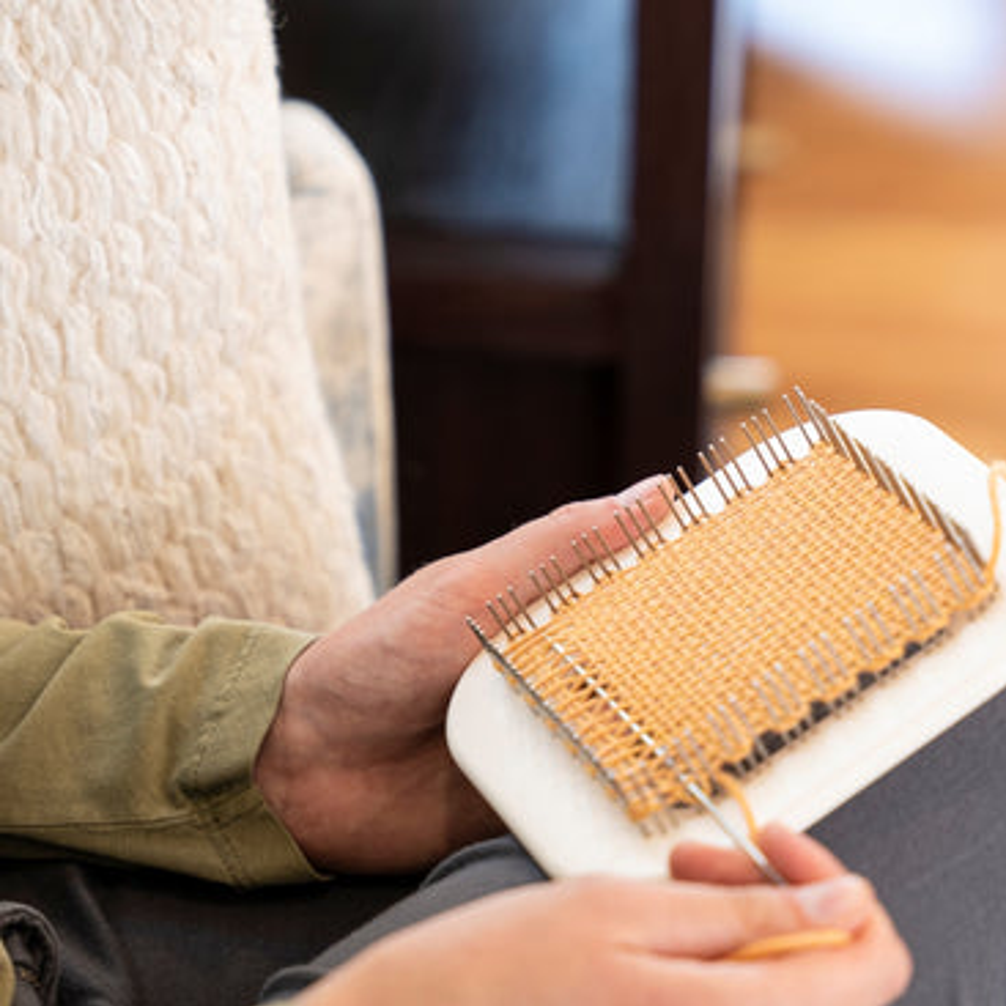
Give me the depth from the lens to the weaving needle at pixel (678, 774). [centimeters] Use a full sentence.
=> The weaving needle at pixel (678, 774) sits 72.9 centimeters from the camera.
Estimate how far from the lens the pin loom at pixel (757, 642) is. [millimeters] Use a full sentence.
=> The distance between the lens and the pin loom at pixel (757, 642) is 749 millimeters.
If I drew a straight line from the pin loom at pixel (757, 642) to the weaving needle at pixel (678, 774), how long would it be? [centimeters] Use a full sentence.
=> Measured point to point, the pin loom at pixel (757, 642) and the weaving needle at pixel (678, 774) are 4.4 centimeters apart.
